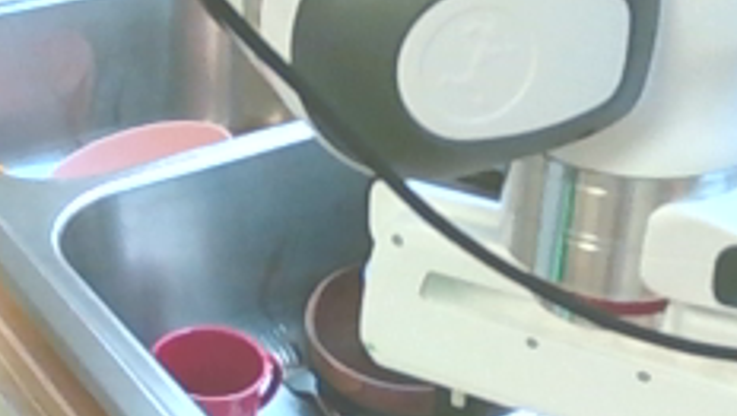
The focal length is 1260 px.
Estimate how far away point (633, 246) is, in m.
0.416
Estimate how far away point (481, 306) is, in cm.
49.2
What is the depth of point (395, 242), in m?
0.497
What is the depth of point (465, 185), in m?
0.482
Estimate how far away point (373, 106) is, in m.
0.349
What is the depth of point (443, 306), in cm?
49.9
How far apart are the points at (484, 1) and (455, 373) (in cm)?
20.4
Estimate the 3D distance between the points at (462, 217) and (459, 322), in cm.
4.3
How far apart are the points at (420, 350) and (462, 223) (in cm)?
6.2
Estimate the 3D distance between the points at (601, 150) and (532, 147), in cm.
4.6
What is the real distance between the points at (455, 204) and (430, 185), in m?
0.013
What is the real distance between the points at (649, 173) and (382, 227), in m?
0.125
